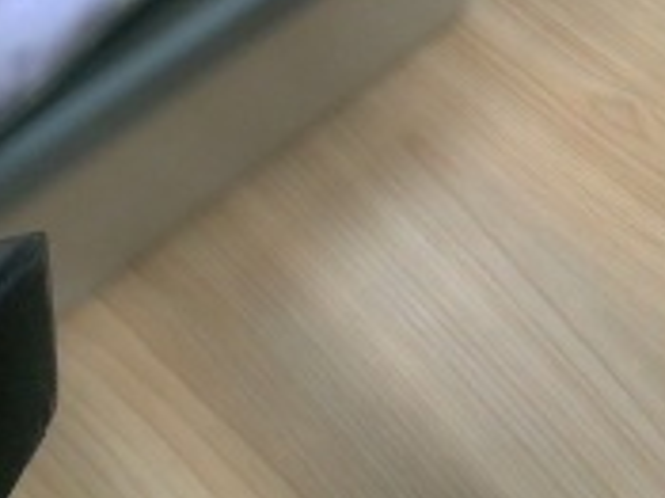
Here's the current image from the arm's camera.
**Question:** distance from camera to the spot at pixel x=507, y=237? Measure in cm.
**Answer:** Roughly 25.1 centimeters.

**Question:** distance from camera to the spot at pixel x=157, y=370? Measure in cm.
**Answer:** Roughly 23.1 centimeters.

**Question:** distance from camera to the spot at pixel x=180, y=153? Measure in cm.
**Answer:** Roughly 21.1 centimeters.

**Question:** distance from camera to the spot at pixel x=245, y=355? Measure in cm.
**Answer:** Roughly 23.4 centimeters.

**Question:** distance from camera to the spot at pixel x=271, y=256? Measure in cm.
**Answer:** Roughly 24.7 centimeters.

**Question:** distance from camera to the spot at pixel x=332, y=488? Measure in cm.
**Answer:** Roughly 22.0 centimeters.

